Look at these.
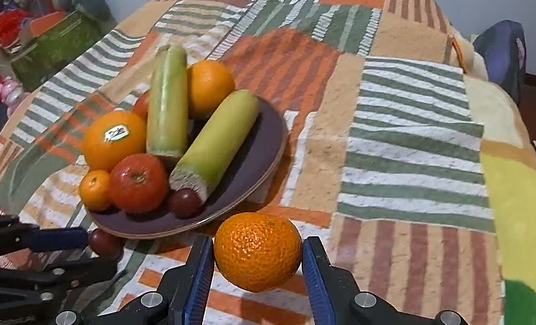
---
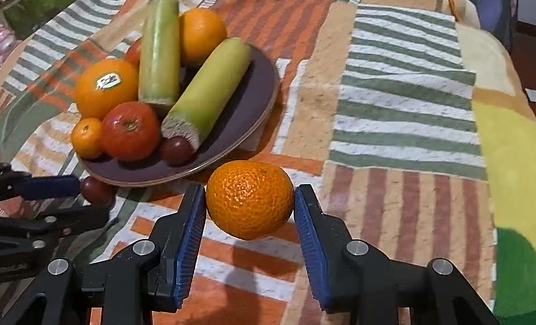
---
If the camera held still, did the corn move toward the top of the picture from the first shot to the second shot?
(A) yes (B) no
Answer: (A)
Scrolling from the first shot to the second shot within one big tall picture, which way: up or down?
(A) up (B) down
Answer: (B)
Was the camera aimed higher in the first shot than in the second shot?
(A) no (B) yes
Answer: (B)
